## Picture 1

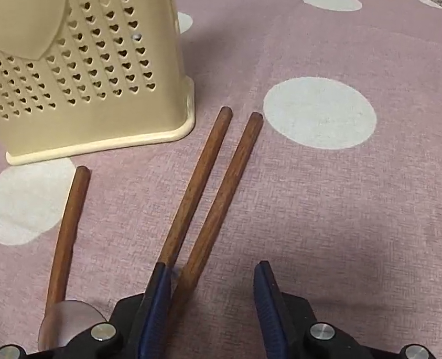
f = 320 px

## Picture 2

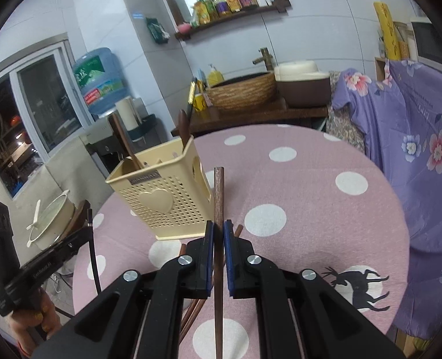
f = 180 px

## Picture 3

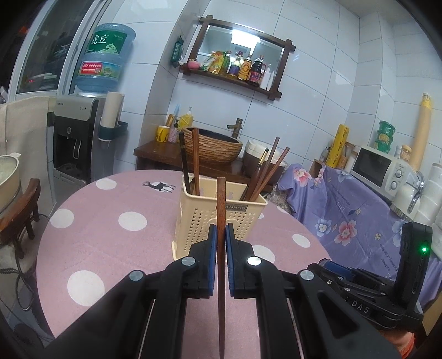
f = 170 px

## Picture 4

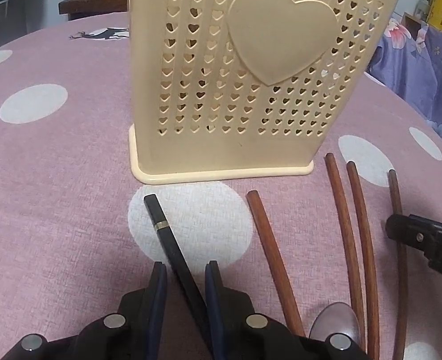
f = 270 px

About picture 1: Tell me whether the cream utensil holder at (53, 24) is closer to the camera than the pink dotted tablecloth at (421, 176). Yes
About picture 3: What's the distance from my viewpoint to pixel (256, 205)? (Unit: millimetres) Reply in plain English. It's about 274 millimetres away.
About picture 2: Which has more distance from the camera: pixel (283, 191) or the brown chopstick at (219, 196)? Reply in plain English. Pixel (283, 191) is further.
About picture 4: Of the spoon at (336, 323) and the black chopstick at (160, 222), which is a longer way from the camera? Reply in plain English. Farther: the black chopstick
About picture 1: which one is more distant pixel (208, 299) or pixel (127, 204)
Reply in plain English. Pixel (127, 204) is further.
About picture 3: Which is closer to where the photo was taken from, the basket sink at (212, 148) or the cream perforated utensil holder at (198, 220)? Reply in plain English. The cream perforated utensil holder is closer to the camera.
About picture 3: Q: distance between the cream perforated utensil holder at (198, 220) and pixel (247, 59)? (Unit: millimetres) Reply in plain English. 1196 millimetres
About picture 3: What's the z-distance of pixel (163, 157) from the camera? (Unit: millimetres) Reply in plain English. Pixel (163, 157) sits about 840 millimetres away.
